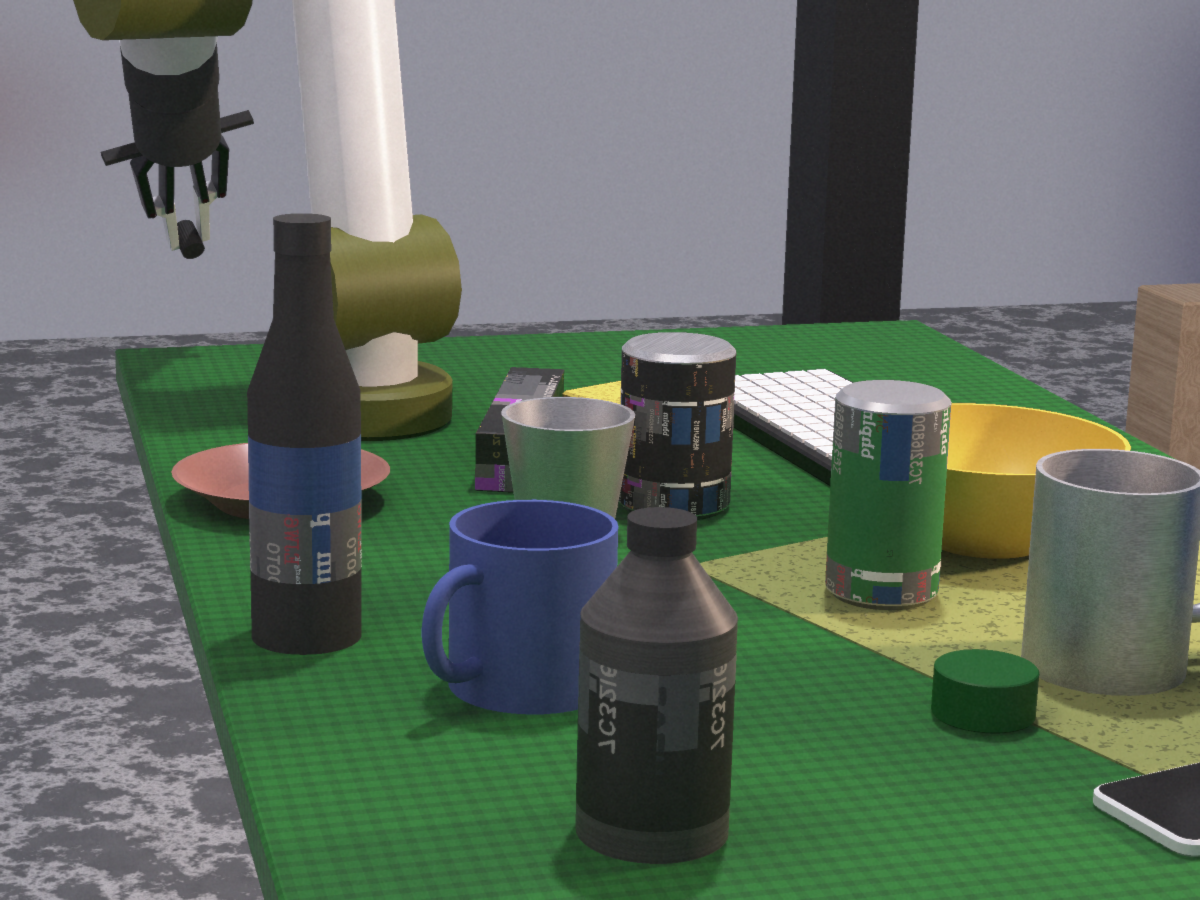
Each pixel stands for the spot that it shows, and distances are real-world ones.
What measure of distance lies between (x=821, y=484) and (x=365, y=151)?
401 millimetres

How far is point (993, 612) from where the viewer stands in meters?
1.30

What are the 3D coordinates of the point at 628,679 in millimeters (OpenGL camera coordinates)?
(12, -97, -960)

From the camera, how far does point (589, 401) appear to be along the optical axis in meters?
1.45

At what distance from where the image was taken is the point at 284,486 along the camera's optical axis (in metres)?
1.19

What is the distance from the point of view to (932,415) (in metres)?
1.27

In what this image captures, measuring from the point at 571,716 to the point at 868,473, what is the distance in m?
0.25

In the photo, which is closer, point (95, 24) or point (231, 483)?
point (231, 483)

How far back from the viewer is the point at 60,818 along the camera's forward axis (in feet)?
9.75

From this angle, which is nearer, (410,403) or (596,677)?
(596,677)

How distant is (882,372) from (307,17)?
57.0 cm

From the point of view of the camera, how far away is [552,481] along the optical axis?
138.5 centimetres

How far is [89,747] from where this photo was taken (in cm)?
319.7

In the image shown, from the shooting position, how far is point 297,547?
3.927 feet

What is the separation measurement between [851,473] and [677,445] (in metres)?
0.18

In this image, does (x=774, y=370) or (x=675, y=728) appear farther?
(x=774, y=370)

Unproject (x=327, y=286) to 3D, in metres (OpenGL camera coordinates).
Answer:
(-0.142, 0.085, -1.183)
